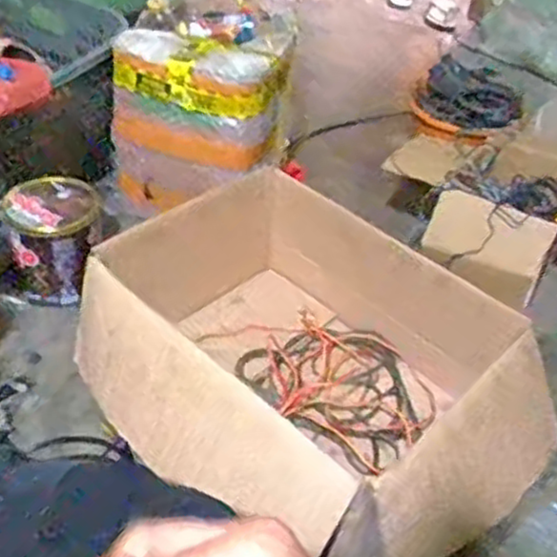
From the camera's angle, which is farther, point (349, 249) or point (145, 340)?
point (349, 249)

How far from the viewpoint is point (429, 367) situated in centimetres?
111.2

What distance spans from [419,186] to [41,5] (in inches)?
30.94

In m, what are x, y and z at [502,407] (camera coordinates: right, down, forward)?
(0.280, 0.161, 0.932)

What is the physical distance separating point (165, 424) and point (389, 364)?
40.3 centimetres

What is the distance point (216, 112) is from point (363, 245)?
0.34 metres

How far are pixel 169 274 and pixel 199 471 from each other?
0.48 meters

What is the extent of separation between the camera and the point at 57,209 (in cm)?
118.7

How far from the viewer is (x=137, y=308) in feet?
2.97

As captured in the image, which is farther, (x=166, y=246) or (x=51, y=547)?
(x=166, y=246)

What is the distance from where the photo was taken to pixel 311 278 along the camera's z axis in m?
1.20

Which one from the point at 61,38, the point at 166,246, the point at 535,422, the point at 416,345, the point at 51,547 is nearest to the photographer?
the point at 51,547

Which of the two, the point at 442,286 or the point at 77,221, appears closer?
the point at 442,286

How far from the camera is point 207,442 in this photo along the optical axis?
2.738ft

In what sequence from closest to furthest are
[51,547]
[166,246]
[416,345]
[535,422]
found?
[51,547] < [535,422] < [416,345] < [166,246]

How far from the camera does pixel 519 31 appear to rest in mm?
2067

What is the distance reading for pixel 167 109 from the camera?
1.25 m

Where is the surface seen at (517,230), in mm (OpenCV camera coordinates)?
(359, -73, 1105)

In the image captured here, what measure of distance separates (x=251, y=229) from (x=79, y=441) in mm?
415

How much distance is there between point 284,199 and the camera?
1.14 m

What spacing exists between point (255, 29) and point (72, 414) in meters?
0.73

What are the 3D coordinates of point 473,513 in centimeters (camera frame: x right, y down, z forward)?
(23.8, 28.5, 91.6)

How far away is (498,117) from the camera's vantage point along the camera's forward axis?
147.5cm
